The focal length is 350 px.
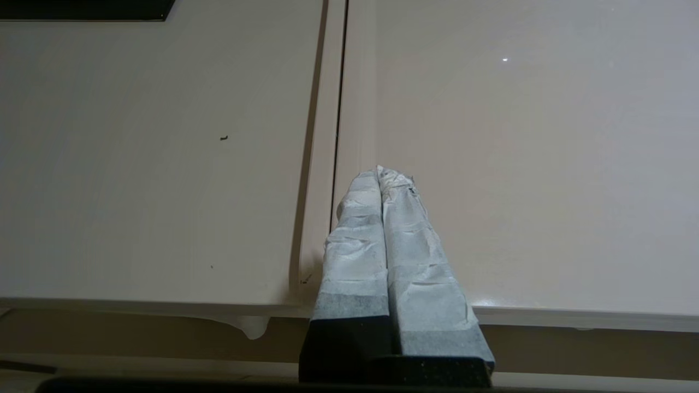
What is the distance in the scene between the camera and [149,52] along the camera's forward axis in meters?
0.294

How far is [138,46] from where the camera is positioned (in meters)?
0.299
